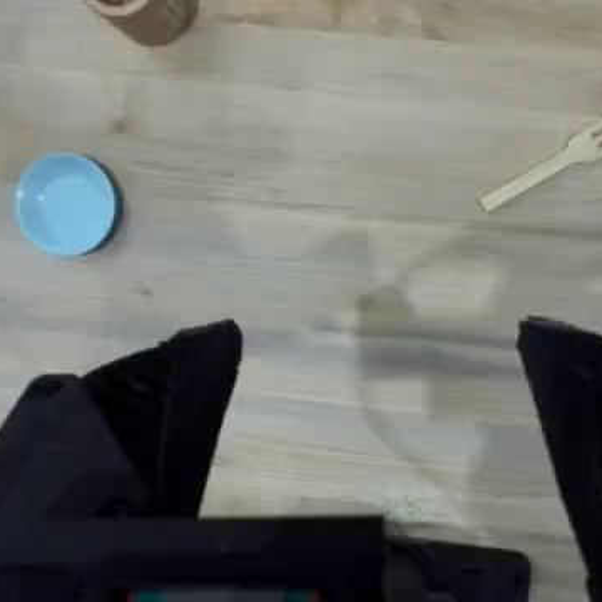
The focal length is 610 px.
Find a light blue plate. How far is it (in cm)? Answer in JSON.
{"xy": [64, 194], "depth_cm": 47.6}
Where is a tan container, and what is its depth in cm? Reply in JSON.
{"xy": [161, 25], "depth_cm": 44.4}
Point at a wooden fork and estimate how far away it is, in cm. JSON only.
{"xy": [592, 142], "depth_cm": 45.2}
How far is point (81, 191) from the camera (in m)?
0.475
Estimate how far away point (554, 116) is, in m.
0.457
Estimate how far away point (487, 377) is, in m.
0.470
